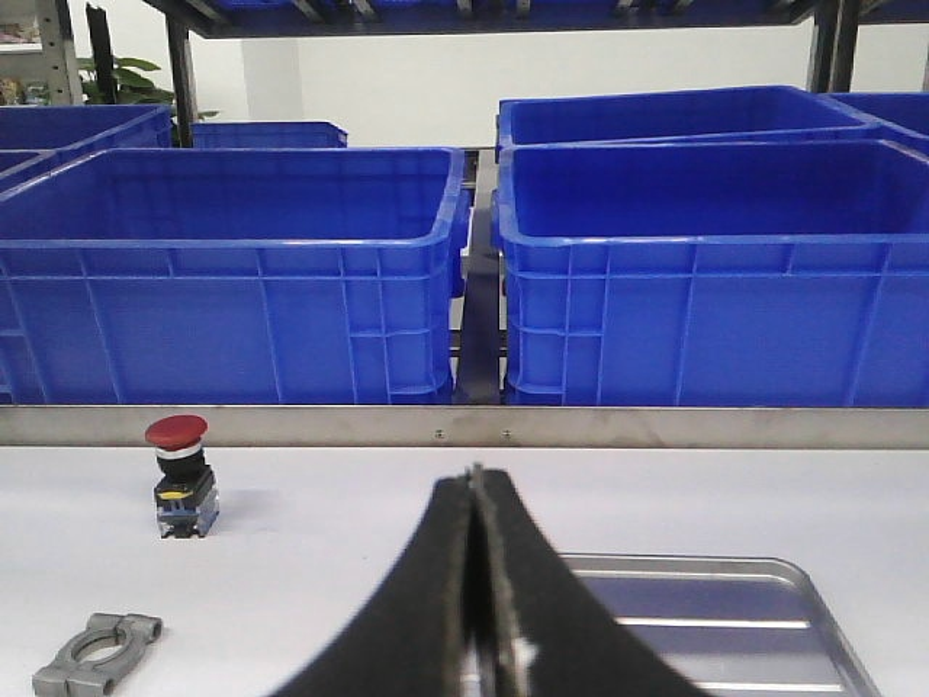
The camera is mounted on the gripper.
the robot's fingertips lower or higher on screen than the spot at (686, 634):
Higher.
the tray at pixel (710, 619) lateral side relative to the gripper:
Right.
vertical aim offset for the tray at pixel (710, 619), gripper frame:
Down by 21 cm.
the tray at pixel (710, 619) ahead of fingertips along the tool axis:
22 cm.
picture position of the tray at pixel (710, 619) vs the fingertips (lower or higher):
Lower.
